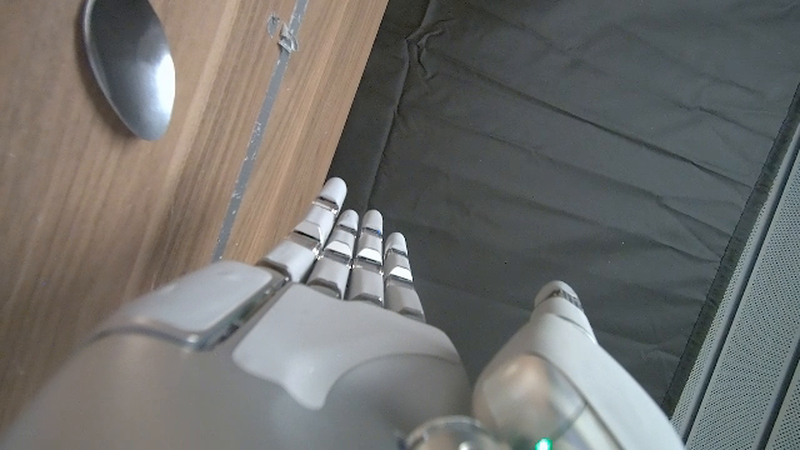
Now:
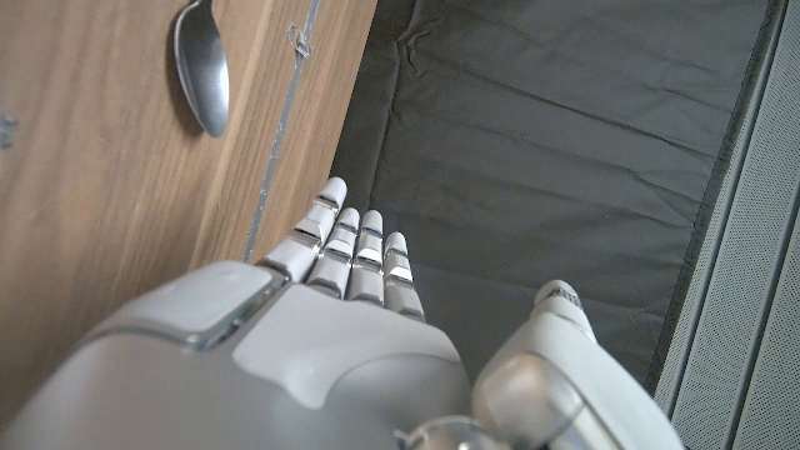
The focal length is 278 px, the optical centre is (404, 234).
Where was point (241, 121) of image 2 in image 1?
[202, 120]
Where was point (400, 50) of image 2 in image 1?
[410, 49]
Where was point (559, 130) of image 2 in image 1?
[577, 145]
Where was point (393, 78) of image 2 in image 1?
[401, 78]
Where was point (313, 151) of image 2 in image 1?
[304, 152]
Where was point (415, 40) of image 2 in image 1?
[427, 40]
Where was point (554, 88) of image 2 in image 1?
[575, 99]
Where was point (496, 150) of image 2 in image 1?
[507, 162]
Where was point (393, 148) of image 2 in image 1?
[396, 152]
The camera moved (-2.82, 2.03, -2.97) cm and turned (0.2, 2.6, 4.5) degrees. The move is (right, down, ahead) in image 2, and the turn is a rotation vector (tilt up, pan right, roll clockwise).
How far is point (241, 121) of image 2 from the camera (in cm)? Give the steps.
In image 1: (202, 120)
Lens distortion: small, but non-square pixels can throw off triangulation
Depth ≈ 21.8 cm
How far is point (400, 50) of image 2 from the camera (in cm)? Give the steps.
In image 1: (410, 49)
Lens distortion: small, but non-square pixels can throw off triangulation
Depth ≈ 54.9 cm
